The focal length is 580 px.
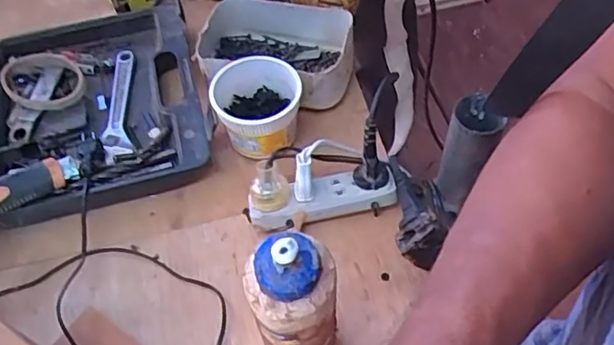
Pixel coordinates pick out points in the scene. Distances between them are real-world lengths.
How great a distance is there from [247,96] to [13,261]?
29.7 centimetres

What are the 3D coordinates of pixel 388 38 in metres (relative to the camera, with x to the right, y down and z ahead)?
(0.161, -0.263, 1.142)

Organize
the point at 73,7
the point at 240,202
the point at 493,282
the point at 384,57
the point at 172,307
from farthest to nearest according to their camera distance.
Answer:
the point at 384,57 > the point at 73,7 > the point at 240,202 > the point at 172,307 > the point at 493,282

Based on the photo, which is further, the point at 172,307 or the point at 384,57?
the point at 384,57

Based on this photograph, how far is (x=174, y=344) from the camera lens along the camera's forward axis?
527mm

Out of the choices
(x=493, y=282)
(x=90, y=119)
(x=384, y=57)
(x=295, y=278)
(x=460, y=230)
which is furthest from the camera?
(x=384, y=57)

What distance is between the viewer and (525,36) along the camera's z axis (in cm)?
199.9

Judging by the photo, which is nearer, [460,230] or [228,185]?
[460,230]

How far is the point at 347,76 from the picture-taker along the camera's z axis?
0.690 m

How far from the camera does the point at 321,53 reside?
72.7 cm

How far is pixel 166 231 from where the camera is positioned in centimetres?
60.4

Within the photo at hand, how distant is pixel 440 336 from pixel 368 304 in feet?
0.947

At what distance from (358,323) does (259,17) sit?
40.5cm

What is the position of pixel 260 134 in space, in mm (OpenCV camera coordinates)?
(-48, -39, 602)

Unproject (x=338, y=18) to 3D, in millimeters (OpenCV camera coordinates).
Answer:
(37, -183, 687)

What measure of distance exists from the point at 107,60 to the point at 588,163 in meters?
0.618

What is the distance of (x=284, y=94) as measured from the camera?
0.654 meters

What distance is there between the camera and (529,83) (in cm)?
32.1

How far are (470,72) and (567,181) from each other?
1537 mm

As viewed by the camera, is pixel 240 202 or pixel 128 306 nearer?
pixel 128 306

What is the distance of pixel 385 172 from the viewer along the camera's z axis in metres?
0.572

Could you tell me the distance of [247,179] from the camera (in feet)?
2.125

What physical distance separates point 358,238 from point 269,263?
23.9 centimetres
